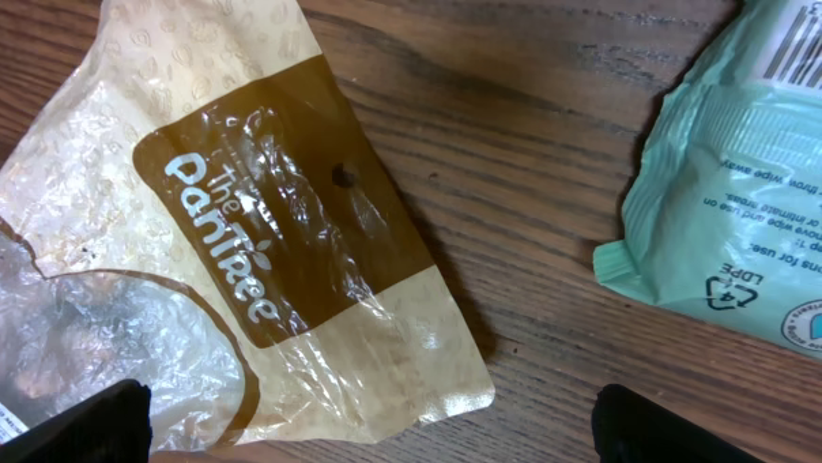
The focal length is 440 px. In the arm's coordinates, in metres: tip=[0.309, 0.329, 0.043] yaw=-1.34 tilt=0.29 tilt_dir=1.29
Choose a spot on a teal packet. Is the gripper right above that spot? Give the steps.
Teal packet: pixel (715, 259)
Spot straight below the gripper: (417, 322)
Offset right in the image ≈ 0.067 m
Offset up in the image ≈ 0.032 m
Image right, in the arm's axes = (cos(yaw), sin(yaw)) = (cos(-1.34), sin(-1.34)) = (0.229, -0.973)
Image up, in the arm's axes = (-sin(yaw), cos(yaw)) = (0.973, 0.229)
Move = offset right × image right + offset up × image up = 0.067 × (0.229, -0.973) + 0.032 × (0.973, 0.229) = (0.046, -0.058) m
Target = tip + move = (0.309, 0.329) + (0.046, -0.058) = (0.355, 0.271) m
Length of the move = √(0.046² + (-0.058)²) = 0.074 m
Lined up (within 0.02 m)? 0.074 ≥ 0.02, so no
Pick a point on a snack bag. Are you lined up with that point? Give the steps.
Snack bag: pixel (191, 256)
Spot straight below the gripper: (417, 322)
Offset right in the image ≈ -0.068 m
Offset up in the image ≈ 0.018 m
Image right, in the arm's axes = (cos(yaw), sin(yaw)) = (cos(-1.34), sin(-1.34)) = (0.229, -0.973)
Image up, in the arm's axes = (-sin(yaw), cos(yaw)) = (0.973, 0.229)
Move = offset right × image right + offset up × image up = -0.068 × (0.229, -0.973) + 0.018 × (0.973, 0.229) = (0.002, 0.070) m
Target = tip + move = (0.309, 0.329) + (0.002, 0.070) = (0.311, 0.399) m
Length of the move = √(0.002² + 0.070²) = 0.070 m
Lined up (within 0.02 m)? 0.070 ≥ 0.02, so no
